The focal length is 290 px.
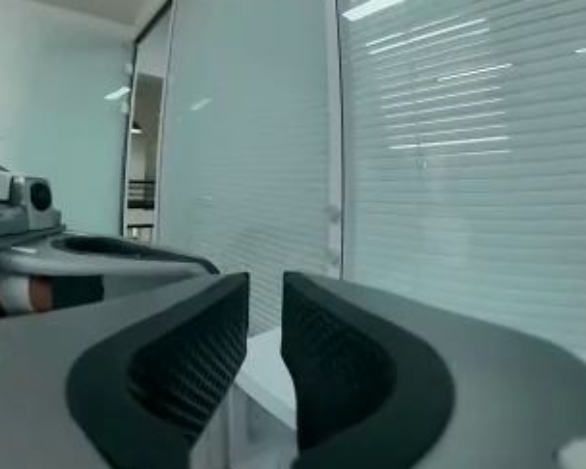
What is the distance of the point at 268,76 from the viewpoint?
2.634 feet

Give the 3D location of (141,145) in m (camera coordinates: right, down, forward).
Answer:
(-1.336, -0.716, 2.277)

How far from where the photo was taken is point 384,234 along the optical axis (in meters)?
0.609

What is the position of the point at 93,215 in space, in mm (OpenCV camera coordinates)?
(-1752, -75, 2295)

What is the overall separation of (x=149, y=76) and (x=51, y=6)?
1241 millimetres

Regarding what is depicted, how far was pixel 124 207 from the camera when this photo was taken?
2406mm

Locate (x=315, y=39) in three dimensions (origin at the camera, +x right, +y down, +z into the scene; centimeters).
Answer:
(6.7, -50.4, 64.7)

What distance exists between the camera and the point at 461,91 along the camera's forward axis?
0.450 m

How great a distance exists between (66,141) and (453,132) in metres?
2.754

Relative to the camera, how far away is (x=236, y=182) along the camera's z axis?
0.982 metres

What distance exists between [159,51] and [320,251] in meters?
2.045

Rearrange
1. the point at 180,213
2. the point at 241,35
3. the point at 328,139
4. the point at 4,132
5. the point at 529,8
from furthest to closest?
the point at 4,132
the point at 180,213
the point at 241,35
the point at 328,139
the point at 529,8

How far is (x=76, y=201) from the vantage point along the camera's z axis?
2.171 metres

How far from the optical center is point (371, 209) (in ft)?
2.039

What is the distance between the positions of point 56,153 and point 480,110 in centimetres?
282.3

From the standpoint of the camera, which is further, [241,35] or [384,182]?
[241,35]

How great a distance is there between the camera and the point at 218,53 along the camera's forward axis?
100.9 centimetres

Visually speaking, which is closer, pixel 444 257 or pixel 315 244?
pixel 444 257

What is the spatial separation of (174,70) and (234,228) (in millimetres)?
1056

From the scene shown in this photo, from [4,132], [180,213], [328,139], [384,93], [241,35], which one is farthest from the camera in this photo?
[4,132]

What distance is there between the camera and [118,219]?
96.08 inches

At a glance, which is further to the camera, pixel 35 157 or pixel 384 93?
pixel 35 157

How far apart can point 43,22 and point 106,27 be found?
1.971 ft
